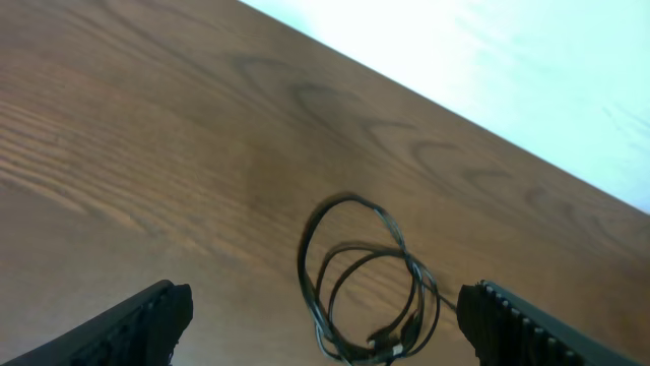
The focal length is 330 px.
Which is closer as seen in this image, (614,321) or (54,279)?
(54,279)

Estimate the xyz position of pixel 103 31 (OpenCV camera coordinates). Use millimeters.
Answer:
(-276, -188, 402)

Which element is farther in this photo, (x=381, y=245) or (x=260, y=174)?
(x=381, y=245)

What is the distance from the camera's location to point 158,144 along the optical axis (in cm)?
38.7

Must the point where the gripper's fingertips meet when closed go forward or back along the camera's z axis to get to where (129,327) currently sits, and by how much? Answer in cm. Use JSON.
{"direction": "back", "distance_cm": 2.3}

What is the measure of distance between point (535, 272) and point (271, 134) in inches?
18.67

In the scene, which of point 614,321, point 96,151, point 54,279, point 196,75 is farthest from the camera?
point 614,321

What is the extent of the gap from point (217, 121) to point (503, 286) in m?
0.480

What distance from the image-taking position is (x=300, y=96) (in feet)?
1.556

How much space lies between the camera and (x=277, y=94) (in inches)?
18.19

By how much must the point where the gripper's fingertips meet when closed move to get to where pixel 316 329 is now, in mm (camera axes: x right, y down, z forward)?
(-12, 138, 292)

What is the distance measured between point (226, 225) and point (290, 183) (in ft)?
0.315

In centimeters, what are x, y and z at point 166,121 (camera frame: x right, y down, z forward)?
(-19.5, -7.5, 39.7)

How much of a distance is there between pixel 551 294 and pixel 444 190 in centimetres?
25.0

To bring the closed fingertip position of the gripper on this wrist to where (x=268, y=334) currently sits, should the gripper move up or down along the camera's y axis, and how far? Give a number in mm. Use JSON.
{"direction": "down", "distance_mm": 136}

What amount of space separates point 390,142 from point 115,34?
1.295 ft

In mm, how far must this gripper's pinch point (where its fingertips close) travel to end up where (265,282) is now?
308

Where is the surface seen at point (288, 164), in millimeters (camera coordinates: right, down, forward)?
(-51, -25, 438)

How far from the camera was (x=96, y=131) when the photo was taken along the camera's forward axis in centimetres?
36.7

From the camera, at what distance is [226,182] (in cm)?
40.2

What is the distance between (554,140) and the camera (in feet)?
1.873

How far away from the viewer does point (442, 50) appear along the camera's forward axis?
470mm

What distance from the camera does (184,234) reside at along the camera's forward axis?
369 mm

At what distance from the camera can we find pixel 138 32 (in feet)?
1.368

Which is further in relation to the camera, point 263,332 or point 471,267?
point 471,267

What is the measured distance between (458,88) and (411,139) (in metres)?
0.112

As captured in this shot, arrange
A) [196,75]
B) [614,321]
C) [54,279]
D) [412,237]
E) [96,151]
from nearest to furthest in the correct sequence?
[54,279]
[96,151]
[196,75]
[412,237]
[614,321]
